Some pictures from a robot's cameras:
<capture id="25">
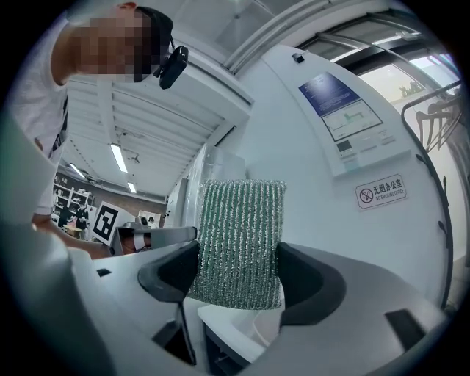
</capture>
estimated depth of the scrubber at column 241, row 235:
0.090 meters.
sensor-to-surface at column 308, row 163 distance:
0.575 meters.
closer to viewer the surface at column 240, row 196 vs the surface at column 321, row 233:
The surface at column 240, row 196.
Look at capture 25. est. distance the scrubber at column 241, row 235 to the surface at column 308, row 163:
0.663 meters.
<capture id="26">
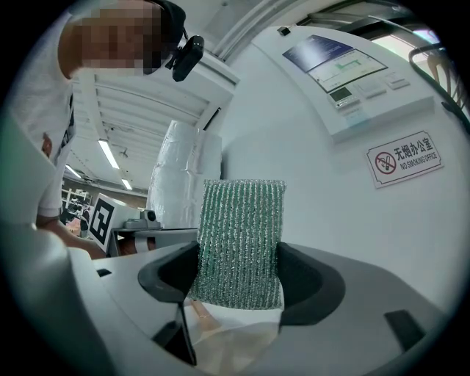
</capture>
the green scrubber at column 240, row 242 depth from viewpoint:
0.087 meters.
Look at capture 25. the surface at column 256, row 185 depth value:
0.101 meters.
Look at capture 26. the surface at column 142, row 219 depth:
0.143 meters.
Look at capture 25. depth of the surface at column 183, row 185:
0.965 meters.
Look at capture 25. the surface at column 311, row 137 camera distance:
0.581 meters.
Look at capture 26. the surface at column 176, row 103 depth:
1.215 meters.
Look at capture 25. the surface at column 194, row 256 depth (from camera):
0.081 meters.
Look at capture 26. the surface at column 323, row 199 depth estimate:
0.286 meters.
